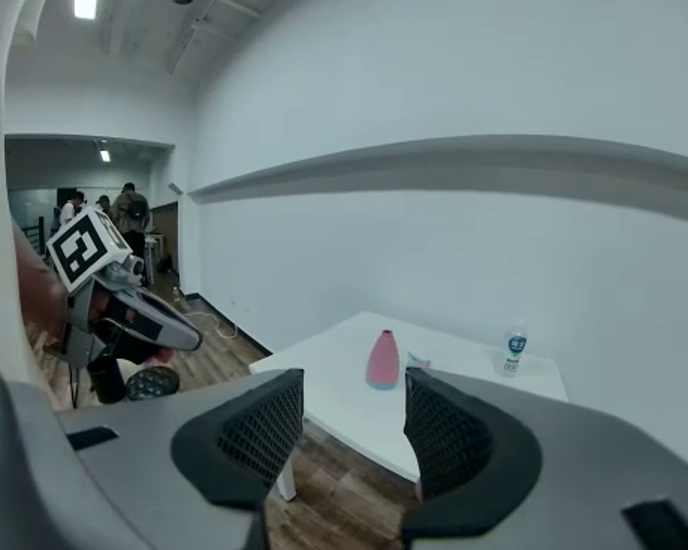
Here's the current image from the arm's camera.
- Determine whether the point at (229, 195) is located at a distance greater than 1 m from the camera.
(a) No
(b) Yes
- b
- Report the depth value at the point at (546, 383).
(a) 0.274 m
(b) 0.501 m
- b
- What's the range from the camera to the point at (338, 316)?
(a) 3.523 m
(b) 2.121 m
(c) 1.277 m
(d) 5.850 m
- c
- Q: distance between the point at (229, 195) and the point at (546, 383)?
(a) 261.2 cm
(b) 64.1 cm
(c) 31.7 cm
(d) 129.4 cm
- a
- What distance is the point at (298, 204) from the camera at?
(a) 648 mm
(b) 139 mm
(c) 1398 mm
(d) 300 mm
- c
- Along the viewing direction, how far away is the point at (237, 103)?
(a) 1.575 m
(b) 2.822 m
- a
